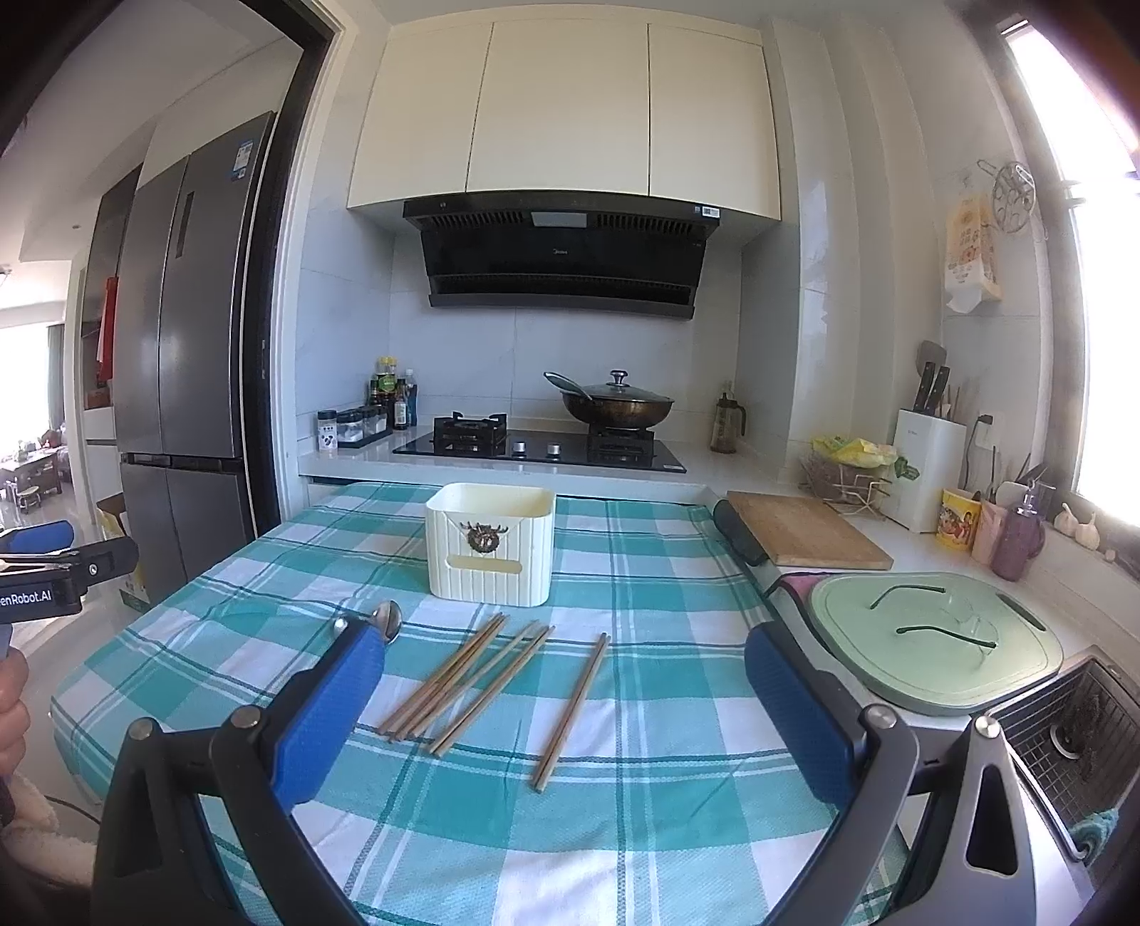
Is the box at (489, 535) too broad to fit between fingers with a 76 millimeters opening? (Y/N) Y.
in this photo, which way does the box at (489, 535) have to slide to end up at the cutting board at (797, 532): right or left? Right.
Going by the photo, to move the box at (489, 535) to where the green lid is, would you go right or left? Right.
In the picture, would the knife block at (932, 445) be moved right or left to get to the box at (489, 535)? Left.
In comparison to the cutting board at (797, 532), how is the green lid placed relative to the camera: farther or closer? Closer.
